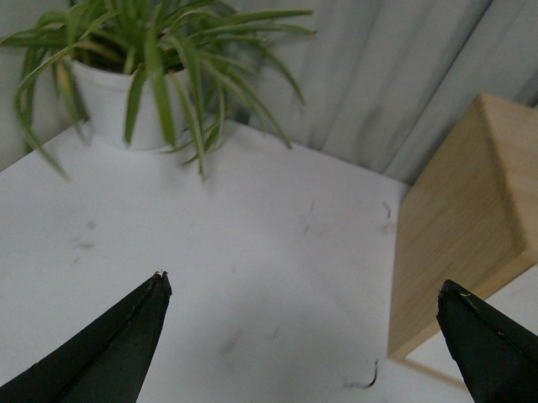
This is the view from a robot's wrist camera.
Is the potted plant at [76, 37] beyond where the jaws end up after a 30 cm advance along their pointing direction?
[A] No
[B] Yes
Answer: B
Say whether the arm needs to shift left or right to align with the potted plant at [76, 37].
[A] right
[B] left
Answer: B
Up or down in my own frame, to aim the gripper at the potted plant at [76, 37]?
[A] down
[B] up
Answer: B
